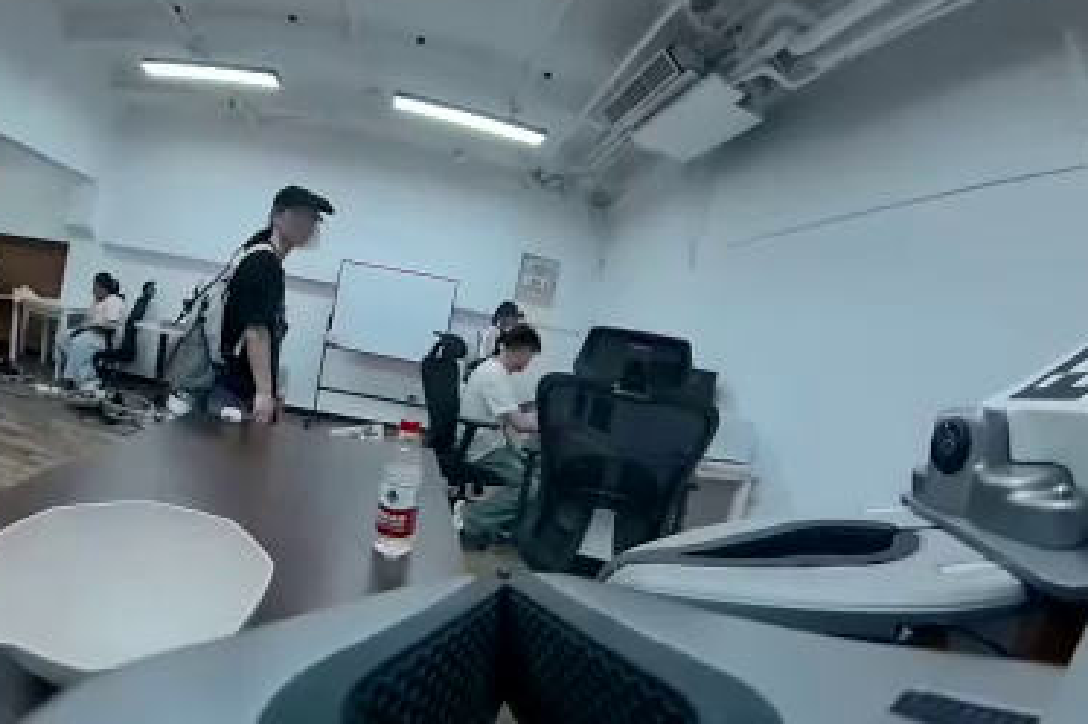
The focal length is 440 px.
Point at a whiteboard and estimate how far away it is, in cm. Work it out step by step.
Location: (388, 309)
Edge pixels: (336, 303), (450, 325)
Apparent size = √((450 − 336)² + (325 − 303)²) = 116 px
Physical size ≈ 133.9 cm
Distance from the camera = focal length × physical size ÷ apparent size = 440 × 133.9 ÷ 116 = 507.9 cm
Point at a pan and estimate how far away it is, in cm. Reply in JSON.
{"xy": [109, 585], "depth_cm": 40.7}
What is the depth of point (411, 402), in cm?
507.3
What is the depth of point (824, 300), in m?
2.345
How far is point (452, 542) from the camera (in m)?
0.836
